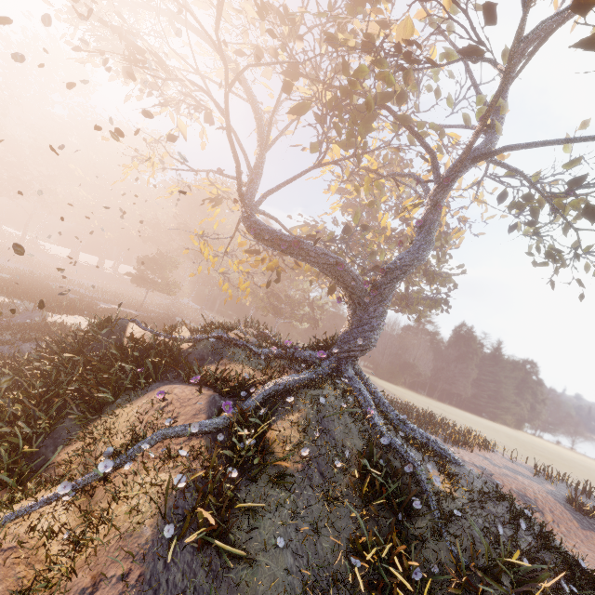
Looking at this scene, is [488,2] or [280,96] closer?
[488,2]

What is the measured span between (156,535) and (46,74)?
7909cm

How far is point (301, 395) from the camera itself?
33.6 ft

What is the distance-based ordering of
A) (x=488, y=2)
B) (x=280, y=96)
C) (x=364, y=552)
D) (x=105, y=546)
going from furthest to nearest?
(x=280, y=96) > (x=488, y=2) > (x=364, y=552) > (x=105, y=546)

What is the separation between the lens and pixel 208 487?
20.6 ft

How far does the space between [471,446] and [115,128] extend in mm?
33723

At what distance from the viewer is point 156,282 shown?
41.1 m

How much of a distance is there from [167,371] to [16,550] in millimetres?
6665

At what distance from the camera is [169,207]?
68.3 metres

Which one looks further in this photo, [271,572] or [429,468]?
[429,468]

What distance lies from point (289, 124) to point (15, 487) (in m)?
20.0

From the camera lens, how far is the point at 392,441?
30.8 feet

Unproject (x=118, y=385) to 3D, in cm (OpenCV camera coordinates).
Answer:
(-615, 302, 1022)

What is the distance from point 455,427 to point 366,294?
913 inches

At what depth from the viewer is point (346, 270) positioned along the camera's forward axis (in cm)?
1411

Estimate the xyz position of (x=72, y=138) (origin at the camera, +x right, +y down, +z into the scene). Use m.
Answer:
(-46.39, -32.94, 61.47)

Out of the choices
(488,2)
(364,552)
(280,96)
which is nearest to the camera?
(364,552)

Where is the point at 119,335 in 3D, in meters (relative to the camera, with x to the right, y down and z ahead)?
(-7.10, 1.50, 11.87)

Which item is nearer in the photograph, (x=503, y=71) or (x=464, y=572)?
(x=464, y=572)

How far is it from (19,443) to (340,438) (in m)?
8.84

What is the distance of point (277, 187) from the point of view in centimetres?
1639

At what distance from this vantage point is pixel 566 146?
1664cm

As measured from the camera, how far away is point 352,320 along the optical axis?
1391 cm
